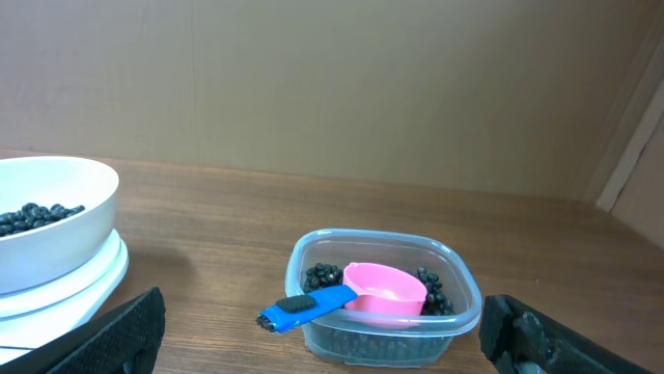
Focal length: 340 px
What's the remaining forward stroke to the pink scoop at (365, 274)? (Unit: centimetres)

18.8 centimetres.

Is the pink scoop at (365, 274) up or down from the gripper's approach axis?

Down.

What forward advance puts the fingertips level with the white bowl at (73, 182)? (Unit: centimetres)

26.2 centimetres.

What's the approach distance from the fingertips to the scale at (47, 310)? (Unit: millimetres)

136 millimetres.

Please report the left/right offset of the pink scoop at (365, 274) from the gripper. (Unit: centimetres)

3.4 centimetres right.

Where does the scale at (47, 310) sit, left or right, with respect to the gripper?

Left.

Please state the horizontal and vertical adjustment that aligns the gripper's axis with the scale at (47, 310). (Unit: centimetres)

23.5 centimetres left, then 13.7 centimetres down.

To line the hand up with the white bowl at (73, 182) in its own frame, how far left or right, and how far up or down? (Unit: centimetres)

28.4 centimetres left, then 7.7 centimetres down.

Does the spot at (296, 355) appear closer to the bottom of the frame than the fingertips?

Yes.

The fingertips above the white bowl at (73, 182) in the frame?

No.

